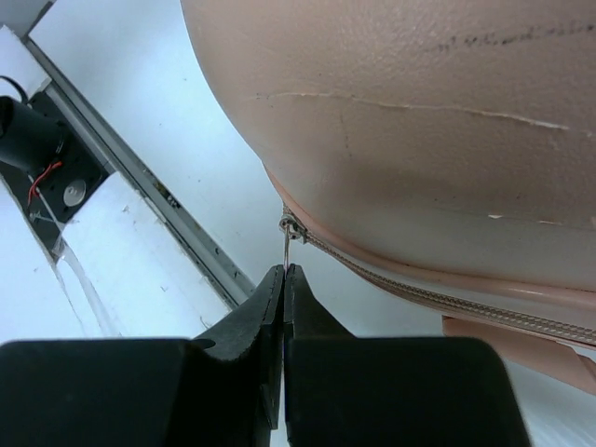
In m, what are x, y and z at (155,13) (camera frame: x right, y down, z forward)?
(-0.164, -0.241, 0.413)

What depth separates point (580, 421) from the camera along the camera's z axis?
18.4 cm

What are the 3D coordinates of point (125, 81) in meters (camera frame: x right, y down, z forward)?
(-0.190, -0.157, 0.397)

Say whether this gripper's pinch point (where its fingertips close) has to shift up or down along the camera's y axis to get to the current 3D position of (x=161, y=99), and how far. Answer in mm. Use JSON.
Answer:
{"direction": "up", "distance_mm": 147}

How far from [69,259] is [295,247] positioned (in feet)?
0.769

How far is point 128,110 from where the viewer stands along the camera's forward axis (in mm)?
381

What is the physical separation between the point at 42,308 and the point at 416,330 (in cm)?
33.9

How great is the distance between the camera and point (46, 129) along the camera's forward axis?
1.244ft

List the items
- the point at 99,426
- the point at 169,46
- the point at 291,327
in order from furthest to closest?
1. the point at 169,46
2. the point at 291,327
3. the point at 99,426

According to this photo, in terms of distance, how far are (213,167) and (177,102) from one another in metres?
0.091

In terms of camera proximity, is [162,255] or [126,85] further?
[126,85]

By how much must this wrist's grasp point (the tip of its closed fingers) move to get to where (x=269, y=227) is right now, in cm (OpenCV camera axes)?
(-1.8, -1.8, 13.2)

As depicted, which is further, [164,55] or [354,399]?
[164,55]

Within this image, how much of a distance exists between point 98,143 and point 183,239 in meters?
0.164

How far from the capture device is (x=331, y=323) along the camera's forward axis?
0.291 ft

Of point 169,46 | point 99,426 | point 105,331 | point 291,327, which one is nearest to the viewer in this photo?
point 99,426

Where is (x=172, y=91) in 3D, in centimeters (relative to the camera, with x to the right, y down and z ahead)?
(-12.6, -13.4, 36.4)

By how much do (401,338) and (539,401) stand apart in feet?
0.701

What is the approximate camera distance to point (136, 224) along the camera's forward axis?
33.1 cm

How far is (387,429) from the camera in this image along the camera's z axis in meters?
0.029

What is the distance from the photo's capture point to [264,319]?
0.297ft

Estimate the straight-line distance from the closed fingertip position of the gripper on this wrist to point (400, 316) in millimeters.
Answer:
112

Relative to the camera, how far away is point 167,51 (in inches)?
15.16

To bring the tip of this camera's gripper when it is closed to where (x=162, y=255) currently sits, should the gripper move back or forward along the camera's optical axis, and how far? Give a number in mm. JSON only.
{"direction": "forward", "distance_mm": 160}

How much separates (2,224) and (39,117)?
13.0 centimetres

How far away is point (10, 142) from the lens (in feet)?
1.167

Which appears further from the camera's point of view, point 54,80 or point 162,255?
point 54,80
